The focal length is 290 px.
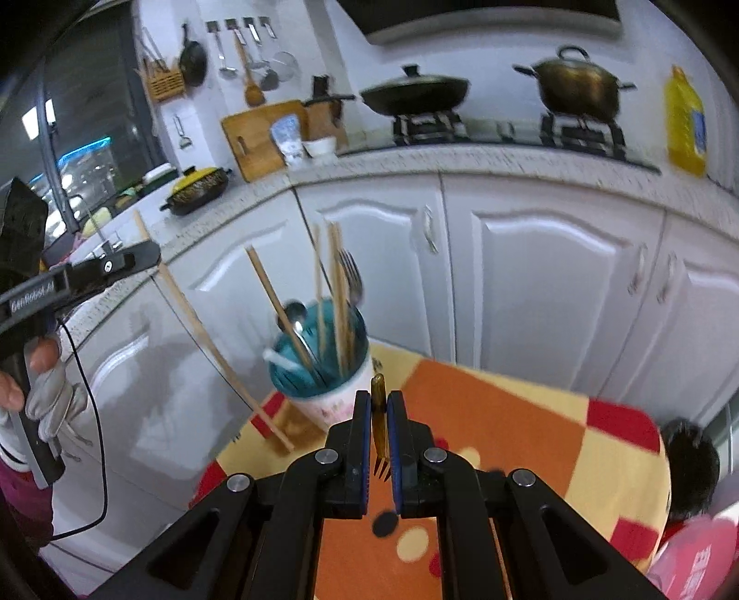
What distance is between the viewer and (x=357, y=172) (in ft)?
1.851

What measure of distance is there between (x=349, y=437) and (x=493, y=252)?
0.550 metres

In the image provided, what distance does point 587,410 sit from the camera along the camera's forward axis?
0.284 metres

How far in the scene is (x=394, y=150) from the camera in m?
0.510

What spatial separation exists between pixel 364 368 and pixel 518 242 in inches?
16.06

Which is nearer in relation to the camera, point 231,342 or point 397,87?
point 397,87

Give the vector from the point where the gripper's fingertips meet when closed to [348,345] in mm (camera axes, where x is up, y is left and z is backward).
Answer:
(14, 30, -210)

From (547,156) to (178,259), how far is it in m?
0.759

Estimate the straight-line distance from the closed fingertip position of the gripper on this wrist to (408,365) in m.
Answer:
0.301

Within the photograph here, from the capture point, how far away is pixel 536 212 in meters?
0.424

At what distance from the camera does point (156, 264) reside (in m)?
0.144

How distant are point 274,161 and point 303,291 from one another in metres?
0.529

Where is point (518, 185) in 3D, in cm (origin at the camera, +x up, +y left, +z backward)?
(25.0, -25.8, -40.9)

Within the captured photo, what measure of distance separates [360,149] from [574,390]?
0.868 meters

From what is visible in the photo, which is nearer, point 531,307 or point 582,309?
point 582,309

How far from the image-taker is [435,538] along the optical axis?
0.766 feet

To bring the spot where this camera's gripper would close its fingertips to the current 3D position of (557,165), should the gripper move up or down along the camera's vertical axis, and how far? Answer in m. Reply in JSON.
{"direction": "up", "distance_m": 0.292}

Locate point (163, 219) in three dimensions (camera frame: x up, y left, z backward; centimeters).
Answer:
(43.4, 83.9, -85.4)

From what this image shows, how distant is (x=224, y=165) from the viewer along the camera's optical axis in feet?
3.045

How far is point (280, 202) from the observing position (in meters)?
0.718

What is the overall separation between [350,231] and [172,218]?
78.7 cm

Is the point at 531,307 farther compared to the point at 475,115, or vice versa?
the point at 475,115

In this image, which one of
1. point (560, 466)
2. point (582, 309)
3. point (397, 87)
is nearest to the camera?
point (560, 466)

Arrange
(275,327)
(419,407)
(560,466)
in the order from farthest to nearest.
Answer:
1. (275,327)
2. (419,407)
3. (560,466)

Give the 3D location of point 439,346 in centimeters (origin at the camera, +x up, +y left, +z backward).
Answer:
(-5.8, -20.4, -84.6)

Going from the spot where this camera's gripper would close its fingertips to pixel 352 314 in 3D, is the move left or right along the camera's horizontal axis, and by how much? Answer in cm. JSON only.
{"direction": "left", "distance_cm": 2.4}

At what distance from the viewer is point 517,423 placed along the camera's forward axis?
12.14 inches
